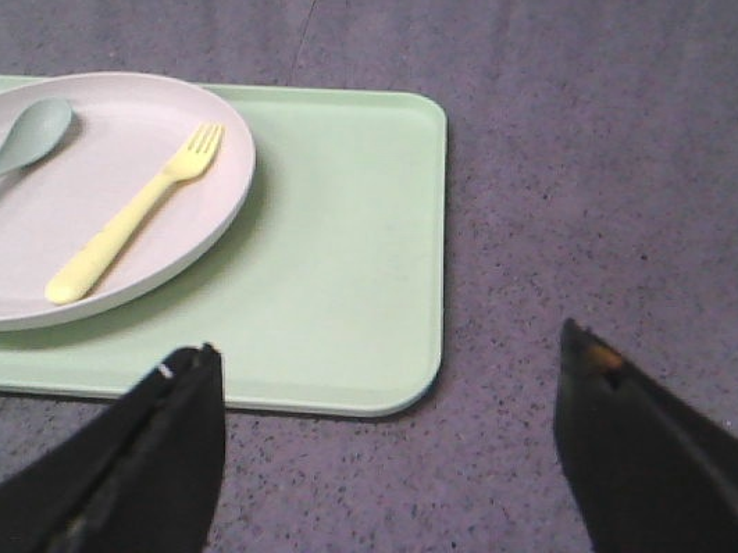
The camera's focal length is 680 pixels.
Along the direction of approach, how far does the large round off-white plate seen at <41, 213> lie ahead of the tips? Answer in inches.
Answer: 11.3
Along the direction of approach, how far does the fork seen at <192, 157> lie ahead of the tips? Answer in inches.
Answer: 12.9
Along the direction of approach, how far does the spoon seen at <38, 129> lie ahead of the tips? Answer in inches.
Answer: 13.6
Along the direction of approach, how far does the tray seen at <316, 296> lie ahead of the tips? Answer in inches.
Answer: 9.0
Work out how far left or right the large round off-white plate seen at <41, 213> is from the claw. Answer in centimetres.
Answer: 20.5 to the left
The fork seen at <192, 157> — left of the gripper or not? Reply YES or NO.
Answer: YES
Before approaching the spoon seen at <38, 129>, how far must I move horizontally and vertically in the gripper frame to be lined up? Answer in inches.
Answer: 8.9 to the left, then 1.7 down
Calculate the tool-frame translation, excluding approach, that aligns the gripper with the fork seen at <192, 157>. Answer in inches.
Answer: 4.8 to the left, then 2.3 down
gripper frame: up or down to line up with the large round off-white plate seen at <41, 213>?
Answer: down
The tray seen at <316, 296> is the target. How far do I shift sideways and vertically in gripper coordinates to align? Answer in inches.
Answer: 1.4 to the left, then 4.1 down
